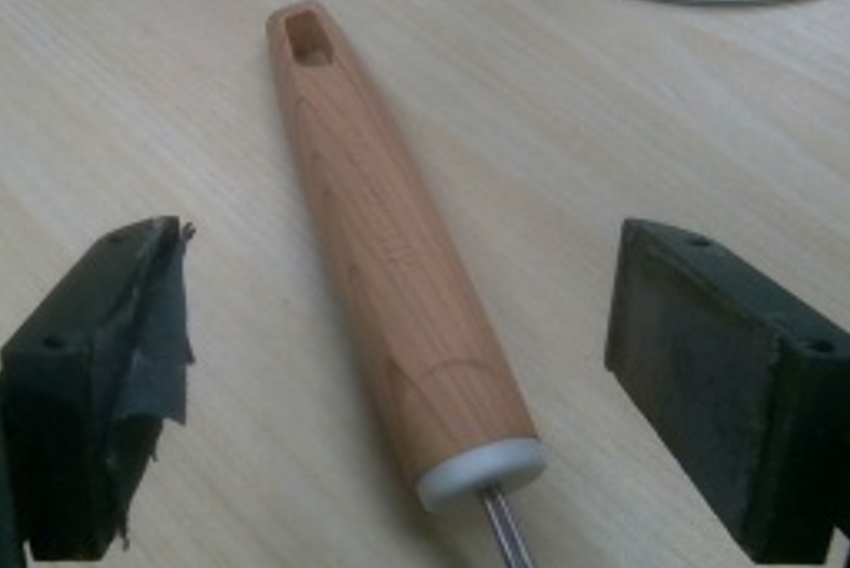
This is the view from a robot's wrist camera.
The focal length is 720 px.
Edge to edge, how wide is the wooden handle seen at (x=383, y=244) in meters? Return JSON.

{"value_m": 0.023}

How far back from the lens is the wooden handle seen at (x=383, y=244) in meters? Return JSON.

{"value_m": 0.130}

